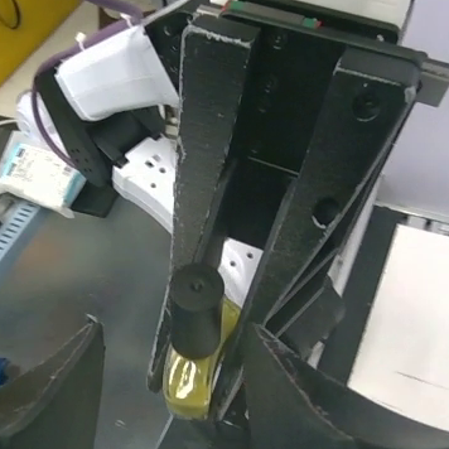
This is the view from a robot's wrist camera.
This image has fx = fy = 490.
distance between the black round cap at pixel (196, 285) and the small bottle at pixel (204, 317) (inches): 0.4
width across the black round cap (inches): 0.5
